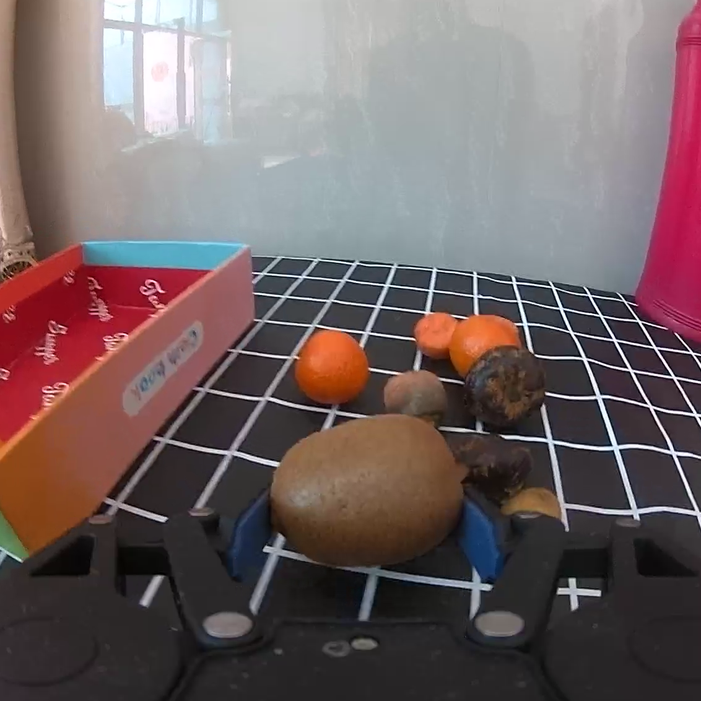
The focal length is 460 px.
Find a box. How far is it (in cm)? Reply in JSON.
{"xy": [74, 357], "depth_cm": 27.8}
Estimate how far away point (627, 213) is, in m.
0.411
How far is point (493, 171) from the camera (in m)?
0.423
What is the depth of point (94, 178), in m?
0.492
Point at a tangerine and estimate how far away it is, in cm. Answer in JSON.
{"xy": [332, 366], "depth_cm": 23.5}
